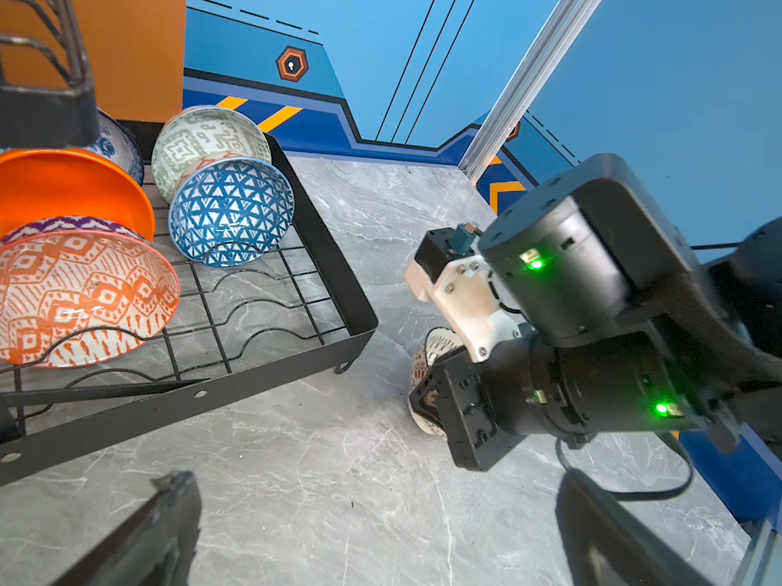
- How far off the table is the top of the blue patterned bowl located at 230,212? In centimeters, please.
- 8.9 cm
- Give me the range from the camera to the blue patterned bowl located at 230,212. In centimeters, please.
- 39.8 cm
